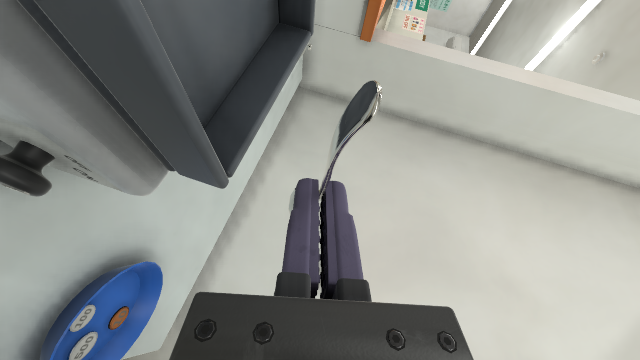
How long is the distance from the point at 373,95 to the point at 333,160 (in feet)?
0.090

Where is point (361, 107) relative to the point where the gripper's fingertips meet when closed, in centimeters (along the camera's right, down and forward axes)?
(0.9, -2.1, -7.8)

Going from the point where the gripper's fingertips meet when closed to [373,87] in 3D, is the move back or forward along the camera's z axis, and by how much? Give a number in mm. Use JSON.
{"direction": "back", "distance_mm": 81}

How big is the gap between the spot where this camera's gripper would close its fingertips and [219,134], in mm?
80

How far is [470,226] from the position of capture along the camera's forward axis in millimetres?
583

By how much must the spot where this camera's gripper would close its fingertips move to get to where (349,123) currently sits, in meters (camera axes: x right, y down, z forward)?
(0.007, -0.019, -0.073)

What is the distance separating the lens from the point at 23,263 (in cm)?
16.9

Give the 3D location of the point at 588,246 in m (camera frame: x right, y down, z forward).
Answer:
(0.619, 0.153, 0.585)

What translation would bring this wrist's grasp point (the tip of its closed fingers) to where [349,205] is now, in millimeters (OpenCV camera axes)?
(68, 52, 451)

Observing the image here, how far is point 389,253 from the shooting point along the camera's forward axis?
21.15 inches

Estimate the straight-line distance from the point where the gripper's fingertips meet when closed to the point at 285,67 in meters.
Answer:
0.118

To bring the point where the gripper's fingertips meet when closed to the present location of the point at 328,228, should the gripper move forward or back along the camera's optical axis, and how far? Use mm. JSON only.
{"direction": "back", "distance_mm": 30}

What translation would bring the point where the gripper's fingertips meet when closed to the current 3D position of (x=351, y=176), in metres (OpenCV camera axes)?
(0.077, -0.015, 0.487)

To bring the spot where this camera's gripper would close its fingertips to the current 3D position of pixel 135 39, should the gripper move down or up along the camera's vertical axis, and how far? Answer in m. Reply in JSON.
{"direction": "up", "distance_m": 0.044}

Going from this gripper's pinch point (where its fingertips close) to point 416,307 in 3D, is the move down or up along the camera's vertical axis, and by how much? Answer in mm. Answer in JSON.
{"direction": "down", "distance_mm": 28}

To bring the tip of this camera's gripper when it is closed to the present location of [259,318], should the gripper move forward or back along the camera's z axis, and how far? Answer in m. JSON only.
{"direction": "back", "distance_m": 0.069}

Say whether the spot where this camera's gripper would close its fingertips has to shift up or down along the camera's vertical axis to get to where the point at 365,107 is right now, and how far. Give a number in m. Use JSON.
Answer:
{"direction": "up", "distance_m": 0.021}

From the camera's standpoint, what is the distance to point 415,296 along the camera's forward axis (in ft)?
1.646
